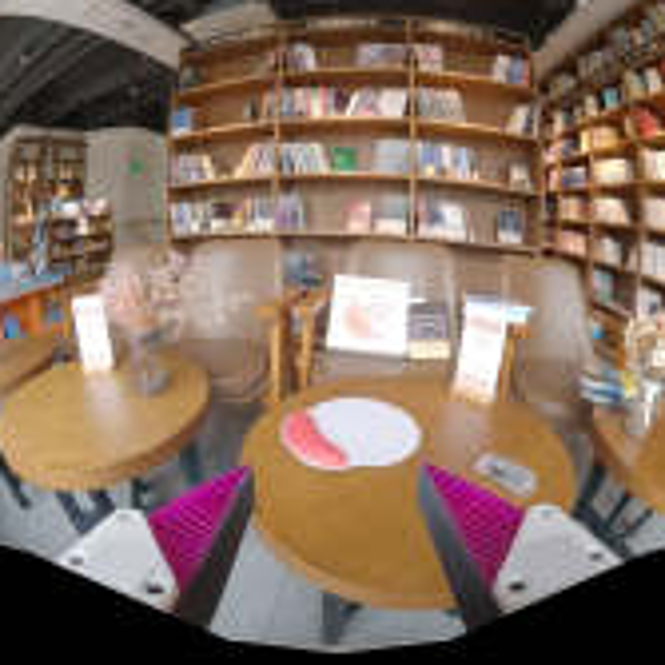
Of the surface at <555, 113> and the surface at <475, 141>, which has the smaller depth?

The surface at <475, 141>.

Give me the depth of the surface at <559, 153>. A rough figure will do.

About 3.0 meters.

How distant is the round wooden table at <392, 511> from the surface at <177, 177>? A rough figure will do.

About 2.6 meters.

